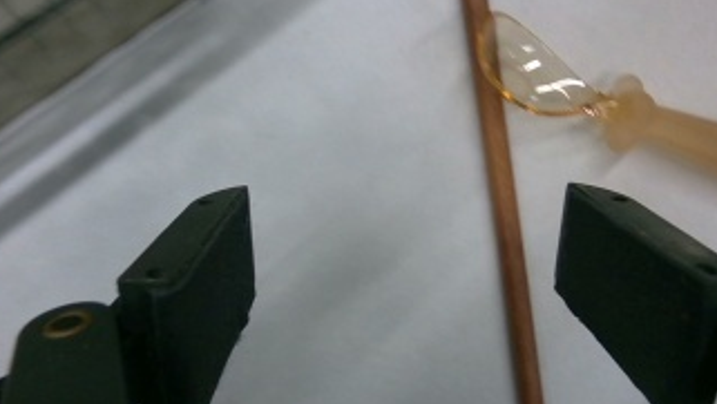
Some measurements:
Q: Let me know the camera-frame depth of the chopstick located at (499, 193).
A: ~15.0 centimetres
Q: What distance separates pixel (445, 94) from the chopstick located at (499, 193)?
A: ~3.6 centimetres
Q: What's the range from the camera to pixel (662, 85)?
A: ~16.0 centimetres
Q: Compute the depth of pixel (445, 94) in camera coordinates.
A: ~15.4 centimetres
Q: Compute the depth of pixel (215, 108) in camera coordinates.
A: ~14.8 centimetres
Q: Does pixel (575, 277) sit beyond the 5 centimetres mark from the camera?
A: Yes
